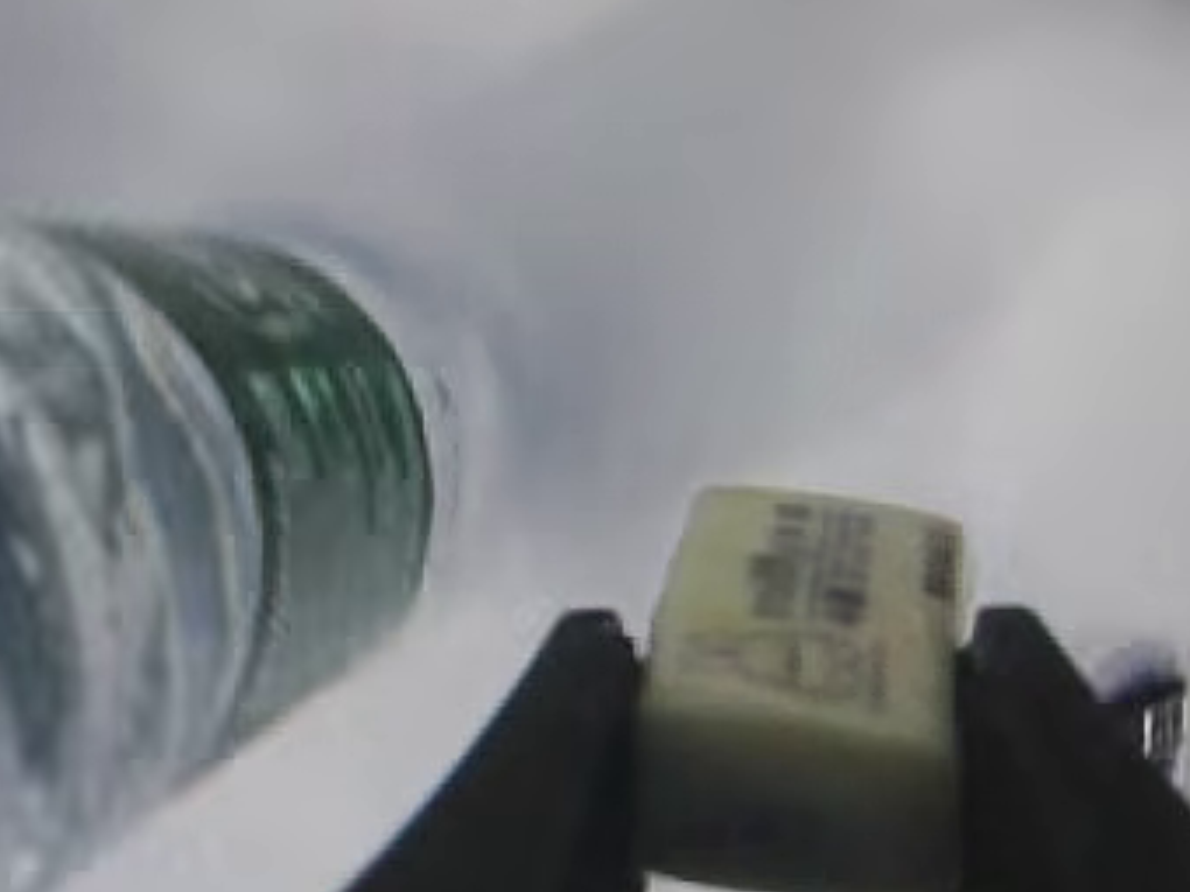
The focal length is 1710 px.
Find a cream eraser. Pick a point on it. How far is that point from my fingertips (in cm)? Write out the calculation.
Where the fingertips would meet: pixel (784, 659), depth ≈ 12.1 cm
Cream eraser: pixel (806, 680), depth ≈ 10.7 cm
Ahead = object depth − fingertip depth = 10.7 − 12.1 = -1.4 cm
Right of the fingertips ≈ 0.2 cm
Down from the fingertips ≈ -0.2 cm
Total distance = √(ahead² + right² + down²) = √((-1.4)² + 0.2² + (-0.2)²) = 1.4 cm
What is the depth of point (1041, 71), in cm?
22.7
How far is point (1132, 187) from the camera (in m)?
0.227
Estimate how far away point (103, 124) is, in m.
0.236
